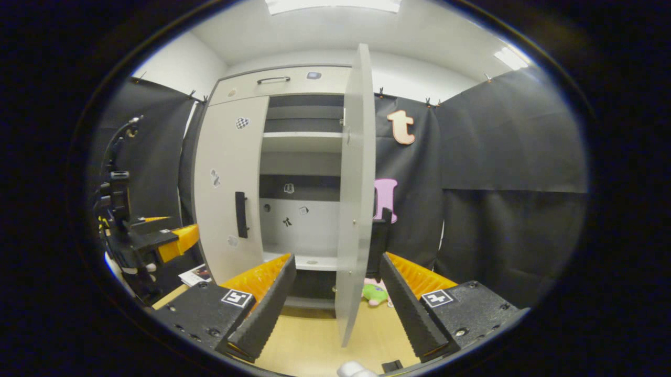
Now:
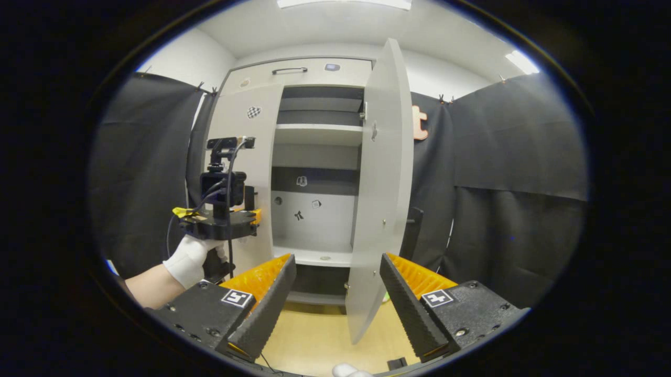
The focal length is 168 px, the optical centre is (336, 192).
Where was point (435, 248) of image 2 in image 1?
[427, 251]
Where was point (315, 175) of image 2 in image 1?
[302, 182]
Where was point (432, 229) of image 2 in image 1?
[423, 232]
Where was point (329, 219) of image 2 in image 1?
[317, 224]
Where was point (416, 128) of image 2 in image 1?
[402, 133]
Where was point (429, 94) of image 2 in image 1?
[416, 98]
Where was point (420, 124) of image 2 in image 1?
[407, 129]
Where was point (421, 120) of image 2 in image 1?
[408, 125]
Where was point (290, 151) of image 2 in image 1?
[278, 159]
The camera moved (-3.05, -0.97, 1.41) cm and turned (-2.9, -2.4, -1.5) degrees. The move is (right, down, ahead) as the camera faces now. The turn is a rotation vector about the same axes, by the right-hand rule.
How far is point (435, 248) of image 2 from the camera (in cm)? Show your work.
Same point in image 1: (427, 251)
Lens distortion: too large to triangulate
Depth by eye ~ 102.3 cm
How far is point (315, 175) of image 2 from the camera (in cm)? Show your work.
Same point in image 1: (302, 182)
Lens distortion: small
Without the rotation = (302, 182) rotated by (2.9, 2.4, 1.5) degrees = (310, 173)
Disparity in x = 310 - 315 = -5 px, too small to triangulate
Depth by eye ~ 76.6 cm
